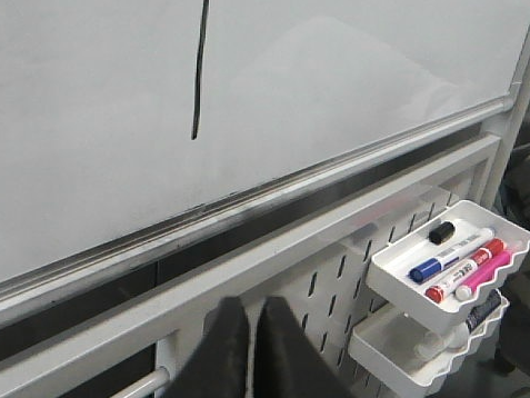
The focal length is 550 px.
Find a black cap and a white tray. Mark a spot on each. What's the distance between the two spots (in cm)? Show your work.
Black cap: pixel (443, 232), depth ≈ 57.5 cm
White tray: pixel (391, 264), depth ≈ 52.2 cm
Difference across the image ≈ 7.2 cm
Depth difference = 57.5 - 52.2 = 5.3 cm
Straight-line distance = √(difference across the image² + depth difference²) = √(7.2² + 5.3²) = 8.9 cm
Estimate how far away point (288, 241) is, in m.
0.362
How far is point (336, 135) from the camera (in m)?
0.352
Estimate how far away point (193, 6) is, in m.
0.229
